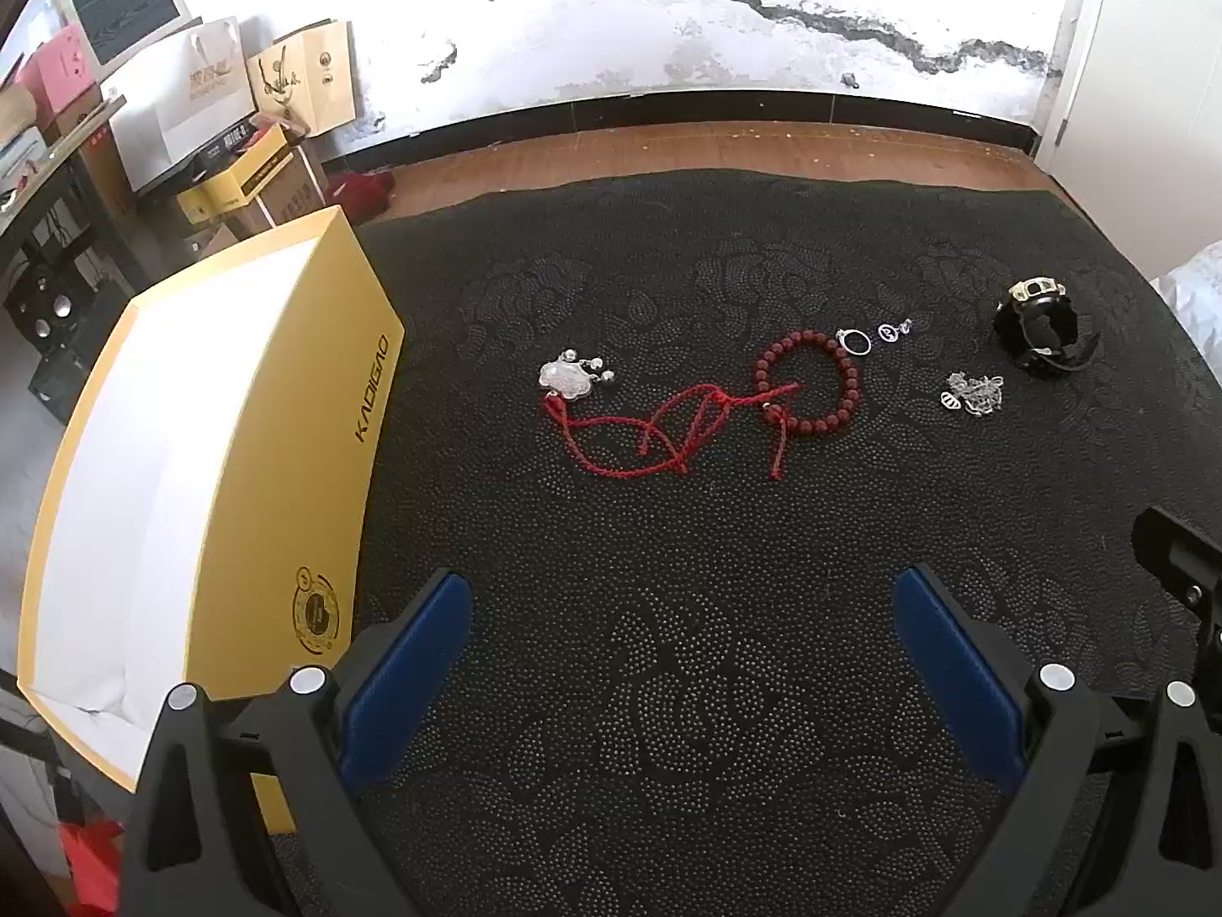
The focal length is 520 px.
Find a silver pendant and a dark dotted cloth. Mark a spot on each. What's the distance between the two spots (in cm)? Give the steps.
Silver pendant: pixel (568, 376), depth ≈ 28.1 cm
Dark dotted cloth: pixel (684, 741), depth ≈ 18.5 cm
Difference across the image ≈ 16.9 cm
Depth difference = 28.1 - 18.5 = 9.6 cm
Total distance = sqrt(difference across the image^2 + depth difference^2) = sqrt(16.9^2 + 9.6^2) = 19.4 cm
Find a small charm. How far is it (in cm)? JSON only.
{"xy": [979, 396], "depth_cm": 27.3}
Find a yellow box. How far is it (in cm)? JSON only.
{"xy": [263, 334], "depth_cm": 17.2}
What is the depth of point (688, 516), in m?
0.242
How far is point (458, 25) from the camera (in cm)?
102.3
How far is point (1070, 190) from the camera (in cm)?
121.6
